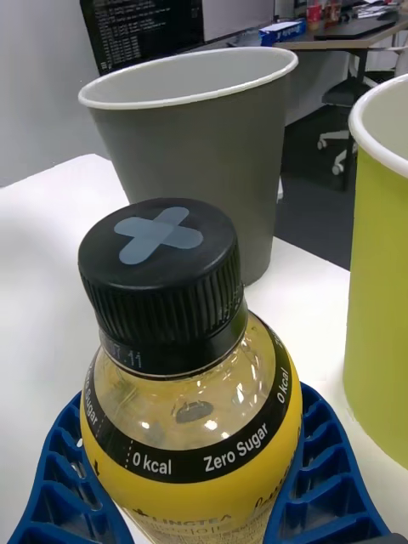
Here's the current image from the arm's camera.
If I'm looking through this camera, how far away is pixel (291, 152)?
Roughly 246 centimetres.
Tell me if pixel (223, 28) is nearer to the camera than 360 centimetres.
Yes.
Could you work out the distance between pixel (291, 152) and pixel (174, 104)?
Roughly 245 centimetres.
